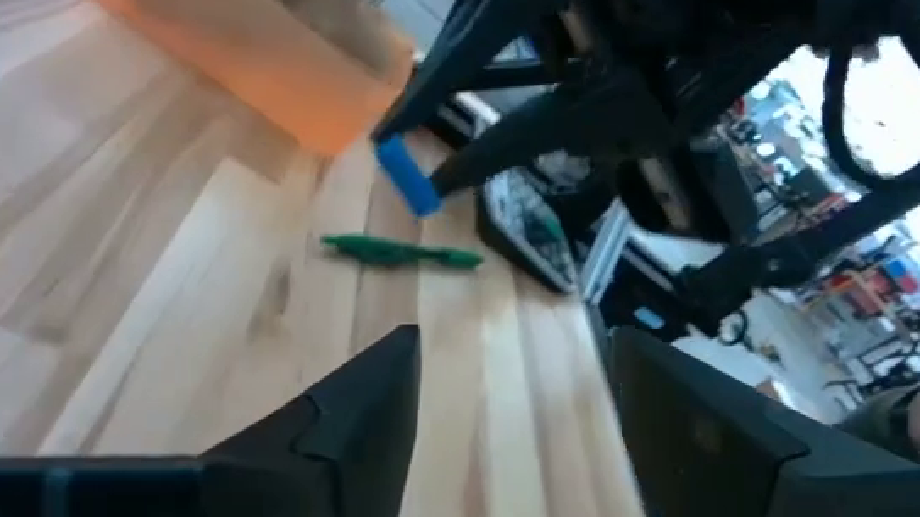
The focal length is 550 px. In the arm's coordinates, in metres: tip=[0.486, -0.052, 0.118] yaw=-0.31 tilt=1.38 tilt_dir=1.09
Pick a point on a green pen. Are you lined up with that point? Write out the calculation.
Green pen: at (402, 253)
Spot straight below the gripper: below the image
Gap right in the image: about 0.031 m
Gap up in the image: about 0.209 m
Image right, in the arm's axes = (cos(yaw), sin(yaw)) = (cos(-0.31), sin(-0.31)) = (0.952, -0.305)
Image up, in the arm's axes = (-sin(yaw), cos(yaw)) = (0.305, 0.952)
Move = gap right * image right + gap up * image up = 0.031 * (0.952, -0.305) + 0.209 * (0.305, 0.952) = (0.093, 0.190) m
Target = tip + move = (0.486, -0.052) + (0.093, 0.190) = (0.579, 0.138) m
Distance to move = sqrt(0.093^2 + 0.190^2) = 0.212 m
Lined up (within 0.02 m)? 0.212 >= 0.02, so no
